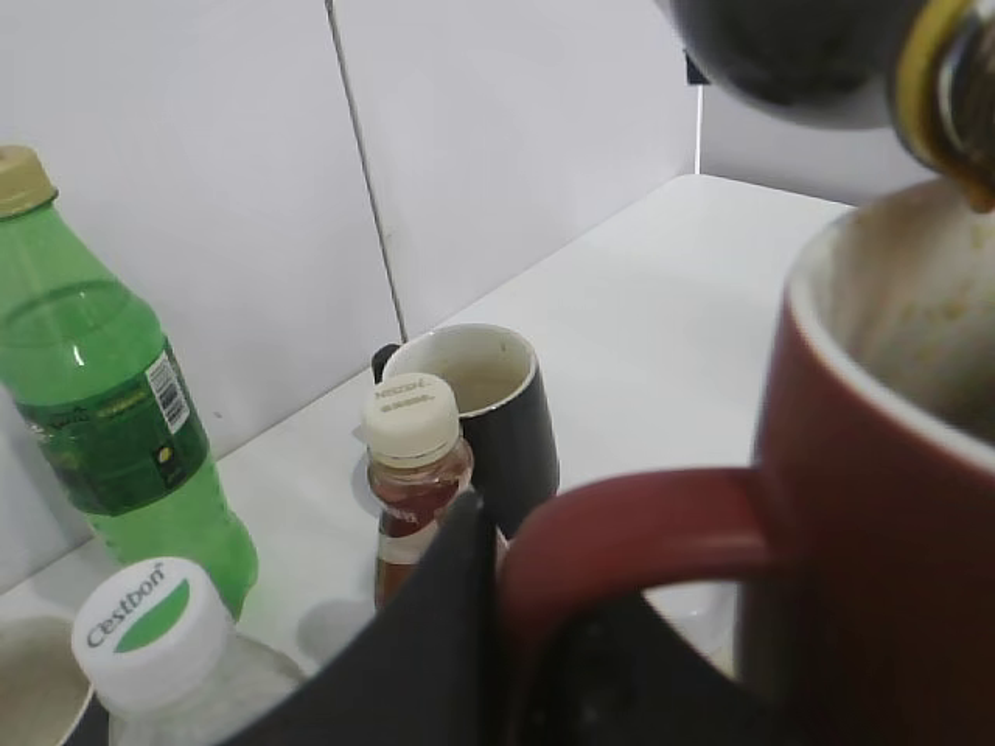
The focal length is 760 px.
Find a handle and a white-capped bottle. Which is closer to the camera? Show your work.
Handle: pixel (653, 536), depth: about 7.5 cm
White-capped bottle: pixel (148, 623), depth: about 17.9 cm
Compare the depths: 7.5 < 17.9
Closer: handle
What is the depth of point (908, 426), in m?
0.061
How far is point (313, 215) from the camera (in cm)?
48.7
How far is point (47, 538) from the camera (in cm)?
42.7
